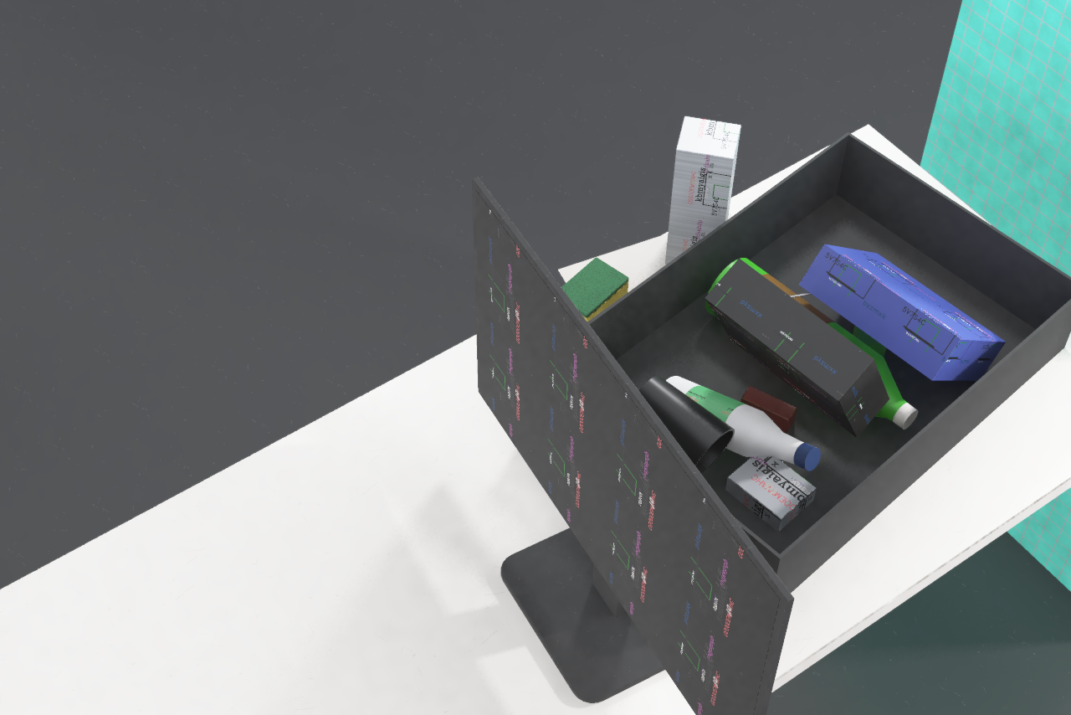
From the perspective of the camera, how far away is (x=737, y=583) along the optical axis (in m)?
1.570

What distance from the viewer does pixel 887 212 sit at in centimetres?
237.3

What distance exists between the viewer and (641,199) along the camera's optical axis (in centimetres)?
354.3

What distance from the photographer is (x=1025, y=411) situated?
2.191 metres

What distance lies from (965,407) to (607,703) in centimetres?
58.3

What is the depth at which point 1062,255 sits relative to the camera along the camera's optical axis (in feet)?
8.402

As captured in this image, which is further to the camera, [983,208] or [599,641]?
[983,208]

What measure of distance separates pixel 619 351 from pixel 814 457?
338 millimetres

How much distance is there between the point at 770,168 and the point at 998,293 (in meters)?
1.357

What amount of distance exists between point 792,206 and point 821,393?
44.9cm

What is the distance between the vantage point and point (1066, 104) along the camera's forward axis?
2.406m

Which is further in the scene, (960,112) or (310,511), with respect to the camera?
(960,112)

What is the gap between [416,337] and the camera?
3.297 metres

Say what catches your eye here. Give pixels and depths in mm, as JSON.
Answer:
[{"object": "sponge", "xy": [596, 288], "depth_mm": 2265}]

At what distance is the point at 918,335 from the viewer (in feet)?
6.822

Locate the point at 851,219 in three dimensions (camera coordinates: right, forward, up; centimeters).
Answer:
(45.2, 240.4, 19.7)

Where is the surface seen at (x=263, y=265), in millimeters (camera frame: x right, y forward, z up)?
(-553, 3415, 186)

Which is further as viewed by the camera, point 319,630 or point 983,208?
point 983,208
